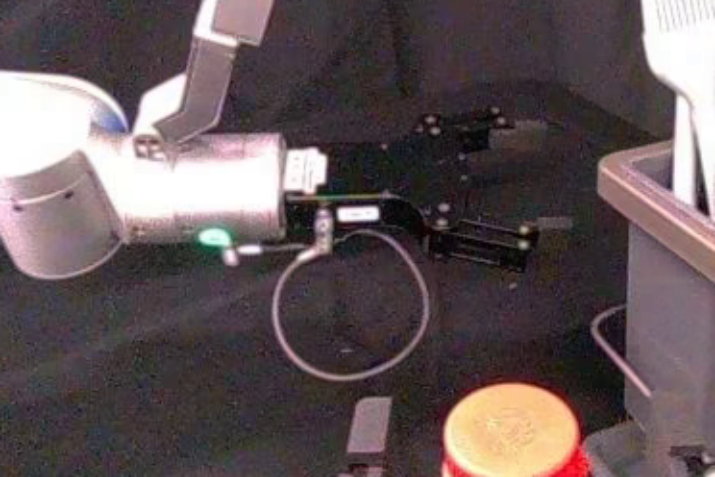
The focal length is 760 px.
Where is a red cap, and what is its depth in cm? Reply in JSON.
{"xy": [514, 468], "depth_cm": 15.0}
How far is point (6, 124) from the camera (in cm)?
35.6
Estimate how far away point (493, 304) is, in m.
0.49
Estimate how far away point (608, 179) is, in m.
0.30
